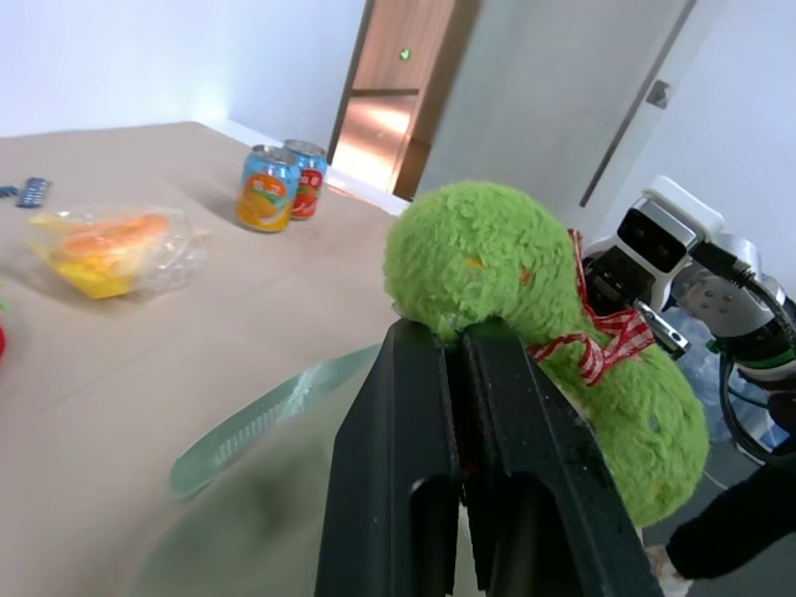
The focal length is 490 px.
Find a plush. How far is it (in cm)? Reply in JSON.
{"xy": [498, 263], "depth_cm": 8.8}
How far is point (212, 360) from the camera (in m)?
0.369
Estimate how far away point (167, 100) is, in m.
0.752
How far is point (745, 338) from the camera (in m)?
0.367
